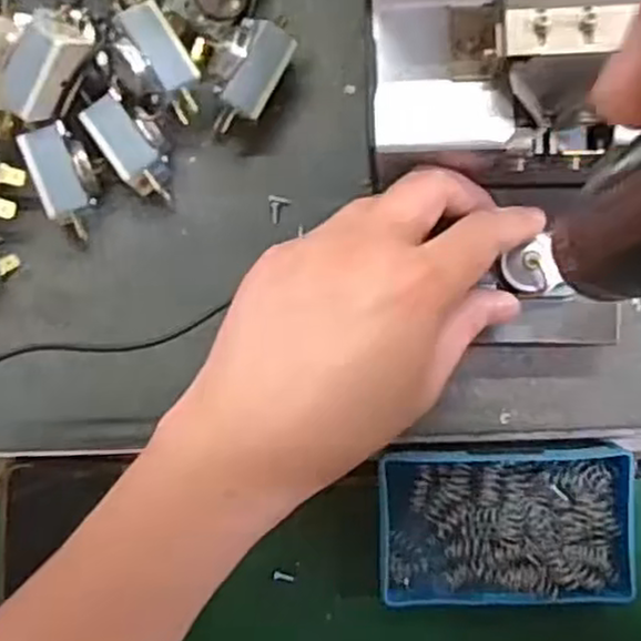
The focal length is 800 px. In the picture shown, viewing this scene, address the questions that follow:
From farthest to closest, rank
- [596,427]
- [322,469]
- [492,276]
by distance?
[596,427], [492,276], [322,469]

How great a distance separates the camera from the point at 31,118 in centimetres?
33.9

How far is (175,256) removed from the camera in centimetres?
37.1

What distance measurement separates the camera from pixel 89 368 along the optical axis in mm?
369

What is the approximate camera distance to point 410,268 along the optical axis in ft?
0.871

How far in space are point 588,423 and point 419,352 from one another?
134mm

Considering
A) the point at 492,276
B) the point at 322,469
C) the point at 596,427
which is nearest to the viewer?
the point at 322,469

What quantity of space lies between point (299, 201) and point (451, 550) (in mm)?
178

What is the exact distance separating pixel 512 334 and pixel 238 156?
0.491 ft

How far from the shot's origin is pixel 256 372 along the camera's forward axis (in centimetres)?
26.4

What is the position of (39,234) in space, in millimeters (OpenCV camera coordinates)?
(-130, -40, 372)

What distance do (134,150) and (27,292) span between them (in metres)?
0.085

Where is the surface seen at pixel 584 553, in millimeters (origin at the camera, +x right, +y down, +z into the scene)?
(122, 108, 361)

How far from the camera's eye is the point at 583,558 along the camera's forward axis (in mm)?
361

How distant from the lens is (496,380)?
13.95 inches

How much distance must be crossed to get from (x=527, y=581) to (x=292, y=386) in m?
0.171

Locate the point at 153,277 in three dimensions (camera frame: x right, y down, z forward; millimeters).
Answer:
(-77, -20, 370)

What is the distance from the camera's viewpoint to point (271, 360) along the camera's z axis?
0.263 m

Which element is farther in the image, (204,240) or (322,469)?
(204,240)

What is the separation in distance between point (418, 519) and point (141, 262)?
0.177m

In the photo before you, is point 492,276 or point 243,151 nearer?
point 492,276

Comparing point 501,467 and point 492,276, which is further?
point 501,467

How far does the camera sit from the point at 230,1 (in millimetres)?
355
